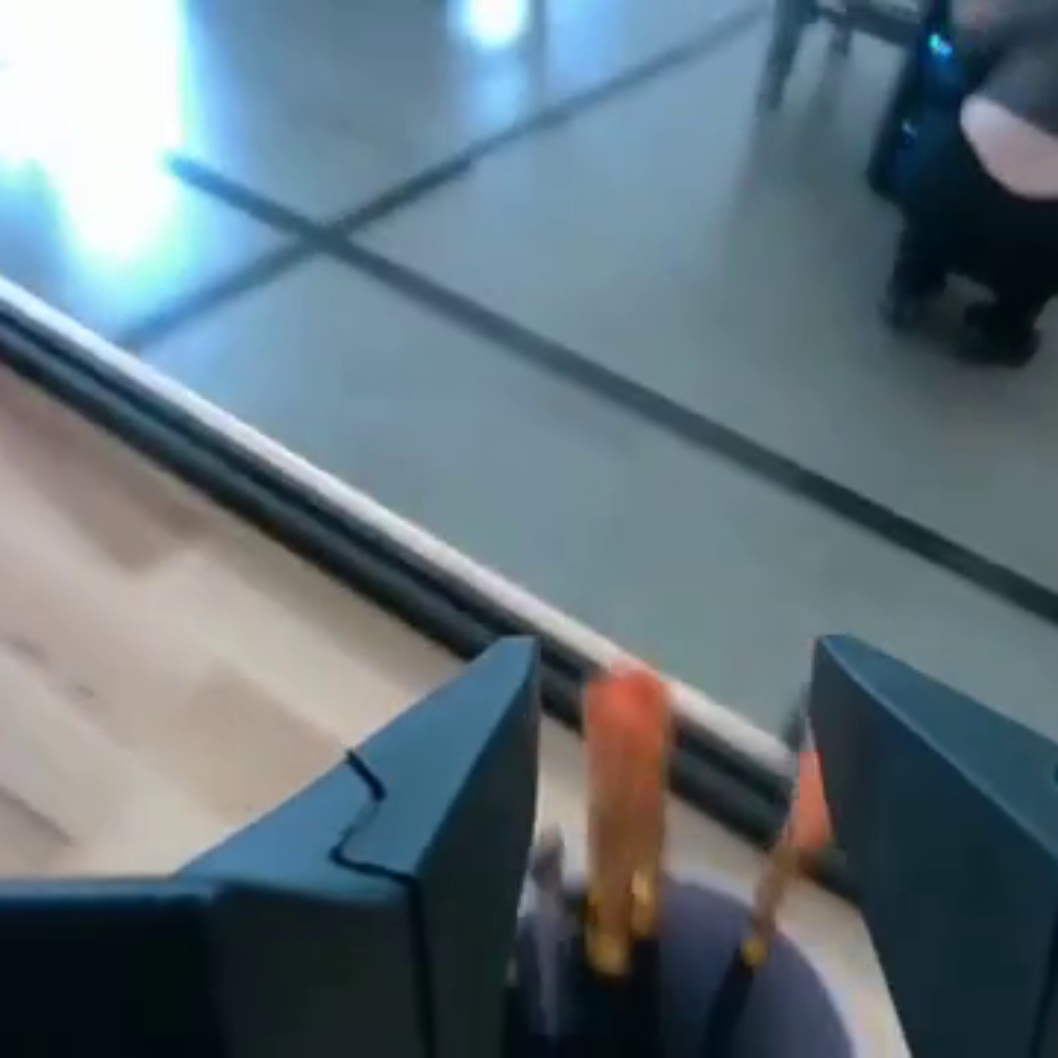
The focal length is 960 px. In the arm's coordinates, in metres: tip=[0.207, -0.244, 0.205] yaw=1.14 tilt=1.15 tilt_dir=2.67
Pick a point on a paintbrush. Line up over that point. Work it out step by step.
Paintbrush: at (733, 997)
Where the gripper would land: (628, 933)
Offset right in the picture ≈ 0.019 m
Offset up in the picture ≈ -0.007 m
Picture right, in the arm's axes = (cos(yaw), sin(yaw)) = (cos(1.14), sin(1.14)) = (0.418, 0.909)
Picture up, in the arm's axes = (-sin(yaw), cos(yaw)) = (-0.909, 0.418)
Move = offset right * picture right + offset up * picture up = 0.019 * (0.418, 0.909) + (-0.007) * (-0.909, 0.418) = (0.014, 0.014) m
Target = tip + move = (0.207, -0.244) + (0.014, 0.014) = (0.221, -0.230) m
Distance to move = sqrt(0.014^2 + 0.014^2) = 0.01980 m
Lined up before moving (within 0.02 m)? 0.01980 < 0.02, so yes
